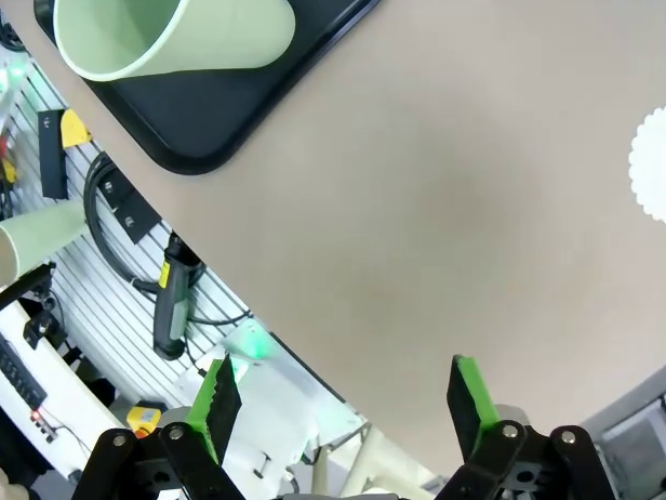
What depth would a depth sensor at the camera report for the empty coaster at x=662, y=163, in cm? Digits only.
23.1
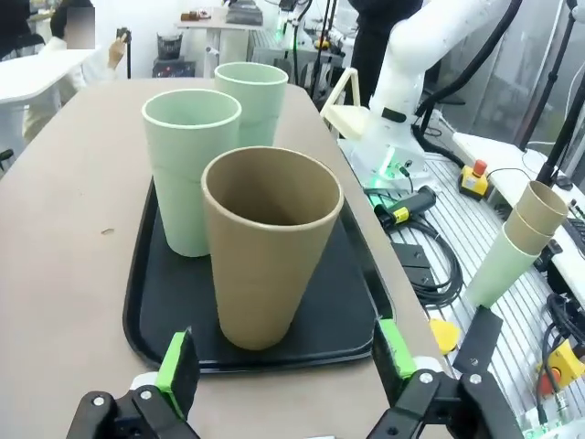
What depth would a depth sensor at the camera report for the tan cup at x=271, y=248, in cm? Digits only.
17.7
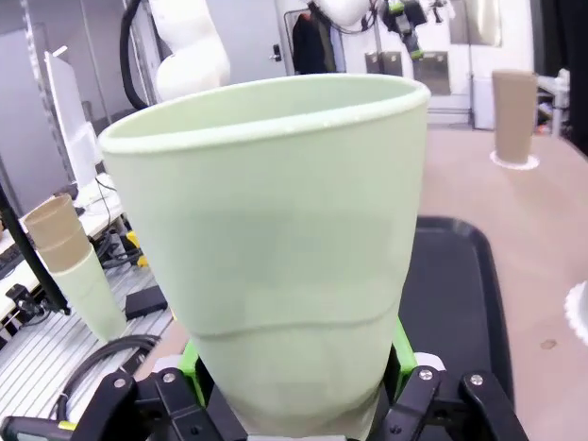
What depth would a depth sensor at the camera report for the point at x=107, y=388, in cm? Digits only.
8.4
